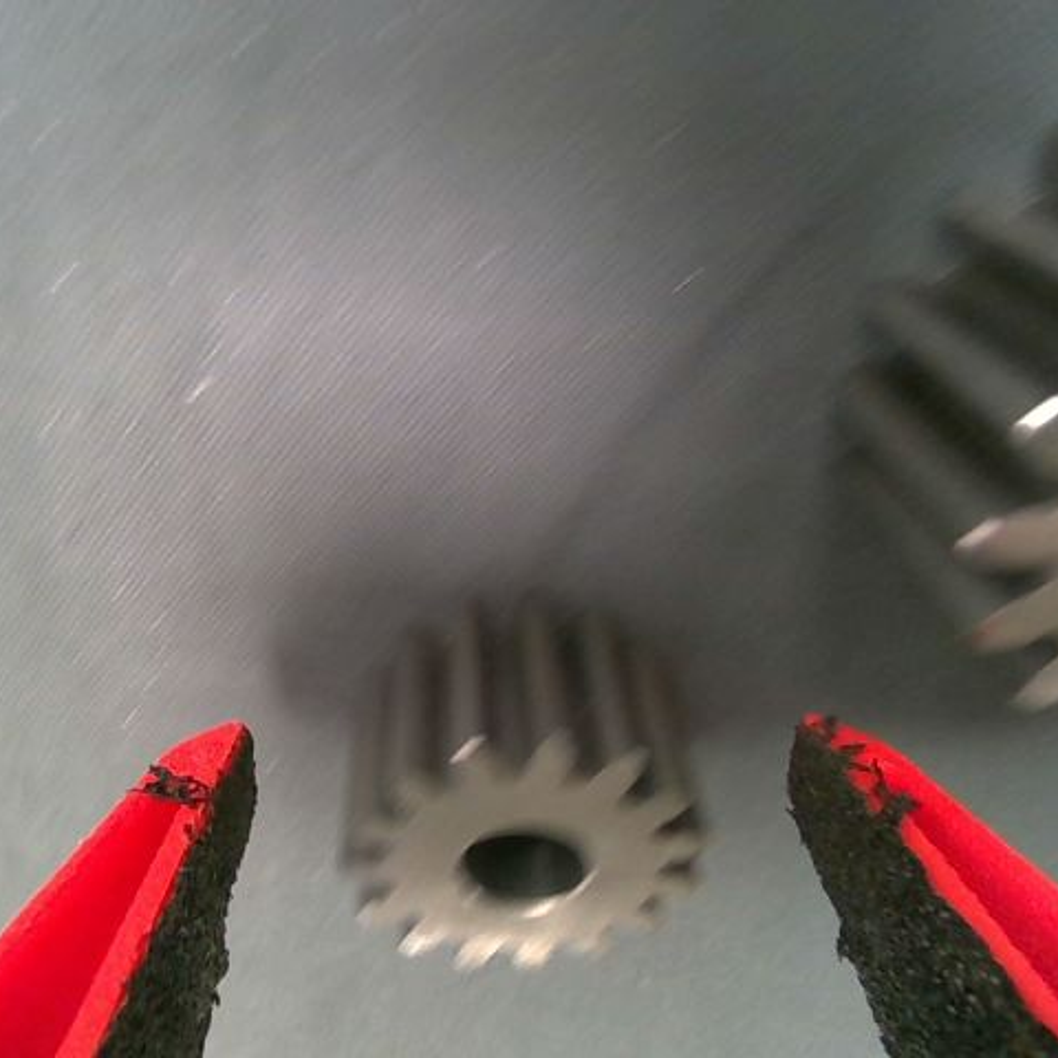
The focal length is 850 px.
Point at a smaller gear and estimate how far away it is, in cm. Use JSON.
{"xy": [527, 825], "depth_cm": 8.9}
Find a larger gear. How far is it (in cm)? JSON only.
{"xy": [1039, 474], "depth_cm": 6.6}
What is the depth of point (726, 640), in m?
0.107
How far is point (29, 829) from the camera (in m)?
0.125
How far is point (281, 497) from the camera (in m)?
0.096
